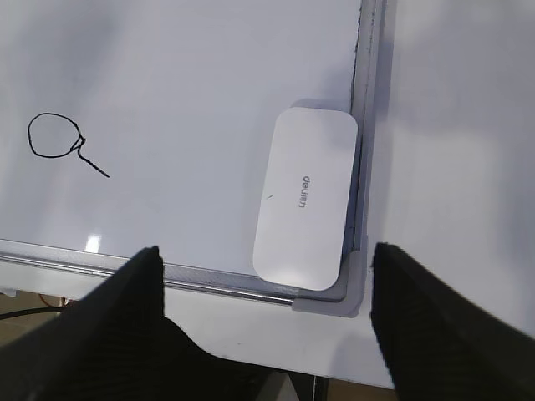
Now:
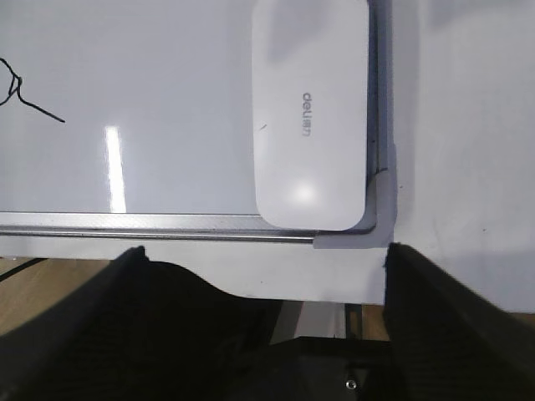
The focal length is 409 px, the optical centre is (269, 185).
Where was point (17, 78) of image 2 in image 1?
[81, 139]
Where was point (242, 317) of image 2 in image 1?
[213, 378]
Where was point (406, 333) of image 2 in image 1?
on the gripper
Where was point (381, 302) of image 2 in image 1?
[344, 376]
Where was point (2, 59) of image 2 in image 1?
[75, 123]
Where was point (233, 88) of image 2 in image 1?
[249, 172]
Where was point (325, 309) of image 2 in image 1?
[292, 379]
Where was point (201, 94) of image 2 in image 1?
[223, 172]
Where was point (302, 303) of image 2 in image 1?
[272, 370]
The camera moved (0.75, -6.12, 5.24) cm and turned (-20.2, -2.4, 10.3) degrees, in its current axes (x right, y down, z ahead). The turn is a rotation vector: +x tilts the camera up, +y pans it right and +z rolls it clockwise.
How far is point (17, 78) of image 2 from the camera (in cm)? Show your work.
Same point in image 1: (81, 139)
Lens distortion: small
Corrected for the turn = (81, 139) rotated by (20.2, 2.4, -10.3) degrees = (66, 21)
Parallax in y = 21 - 78 = -57 px
Pixels from centre = 21 - 185 = -164 px
Depth = (focal length × move down - pixels from centre × move ahead) / parallax = (409 × (-6.12) - (-164) × 5.24) / (-57) = (-2503.08 - (-859.36)) / (-57) = -1643.72 / (-57) = 28.8 cm
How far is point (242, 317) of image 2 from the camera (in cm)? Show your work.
Same point in image 1: (213, 378)
Lens distortion: small
Corrected for the turn = (213, 378) rotated by (20.2, 2.4, -10.3) degrees = (255, 226)
Parallax in y = 226 - 317 = -91 px
Pixels from centre = 226 - 185 = 41 px
Depth = (focal length × move down - pixels from centre × move ahead) / parallax = (409 × (-6.12) - 41 × 5.24) / (-91) = (-2503.08 - 214.84) / (-91) = -2717.92 / (-91) = 29.9 cm
